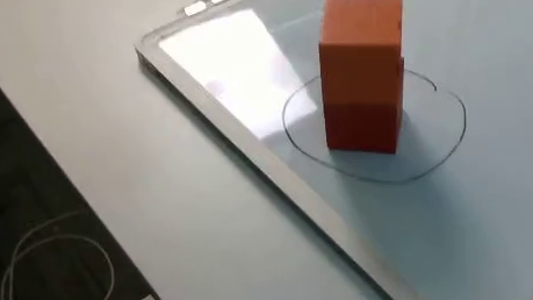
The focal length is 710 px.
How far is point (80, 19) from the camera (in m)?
0.626
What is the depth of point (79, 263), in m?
1.367
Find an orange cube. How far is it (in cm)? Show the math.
Location: (360, 36)
Opposite edges: (321, 74), (402, 74)
Span in pixels = 402 - 321 = 81 px
Actual span ≈ 5.1 cm
Depth = focal length · actual span / span in pixels = 710 · 5.1 / 81 = 44.7 cm
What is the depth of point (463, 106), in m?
0.534
